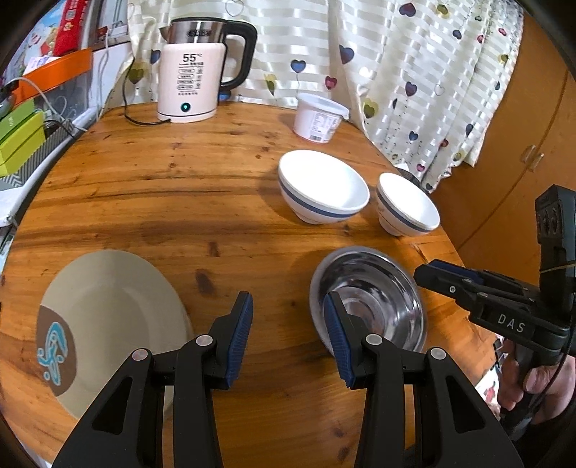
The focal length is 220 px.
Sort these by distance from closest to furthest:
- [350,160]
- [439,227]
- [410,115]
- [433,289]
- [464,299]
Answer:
[464,299], [433,289], [439,227], [350,160], [410,115]

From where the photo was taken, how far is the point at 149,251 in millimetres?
197

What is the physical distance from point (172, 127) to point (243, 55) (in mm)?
223

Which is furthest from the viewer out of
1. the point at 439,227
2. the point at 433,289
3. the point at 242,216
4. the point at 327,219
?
the point at 439,227

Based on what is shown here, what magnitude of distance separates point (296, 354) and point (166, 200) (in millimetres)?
228

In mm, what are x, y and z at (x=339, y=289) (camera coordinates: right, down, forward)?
(56, 50, 224)

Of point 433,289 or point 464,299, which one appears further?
point 433,289

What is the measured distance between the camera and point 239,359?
8.2 cm

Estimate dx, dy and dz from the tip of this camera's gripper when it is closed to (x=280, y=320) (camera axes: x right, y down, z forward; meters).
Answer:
(-0.005, 0.037, 0.062)

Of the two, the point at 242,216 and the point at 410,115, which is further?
the point at 410,115

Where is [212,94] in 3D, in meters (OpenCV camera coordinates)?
(-0.157, -0.314, 0.376)

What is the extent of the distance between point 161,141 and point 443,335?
0.54 meters

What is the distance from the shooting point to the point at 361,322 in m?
0.09

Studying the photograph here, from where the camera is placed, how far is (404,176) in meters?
0.75

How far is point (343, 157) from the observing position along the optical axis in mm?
436

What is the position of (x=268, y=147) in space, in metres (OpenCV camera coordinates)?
(-0.032, -0.174, 0.381)

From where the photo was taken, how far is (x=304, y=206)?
8.75 inches

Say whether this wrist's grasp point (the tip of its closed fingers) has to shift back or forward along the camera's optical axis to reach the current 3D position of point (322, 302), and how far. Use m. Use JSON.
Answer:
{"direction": "forward", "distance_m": 0.046}

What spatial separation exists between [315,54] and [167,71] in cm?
43.4

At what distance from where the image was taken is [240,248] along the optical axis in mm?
229

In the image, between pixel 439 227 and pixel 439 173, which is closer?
pixel 439 227

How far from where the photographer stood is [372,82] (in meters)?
0.49

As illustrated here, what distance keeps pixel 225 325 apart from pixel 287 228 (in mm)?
183

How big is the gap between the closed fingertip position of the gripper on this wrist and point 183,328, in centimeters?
7.7

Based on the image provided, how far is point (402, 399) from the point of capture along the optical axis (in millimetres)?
46

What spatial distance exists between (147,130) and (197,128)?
0.11m

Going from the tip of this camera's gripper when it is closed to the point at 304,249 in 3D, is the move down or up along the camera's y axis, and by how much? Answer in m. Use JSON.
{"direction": "up", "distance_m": 0.026}
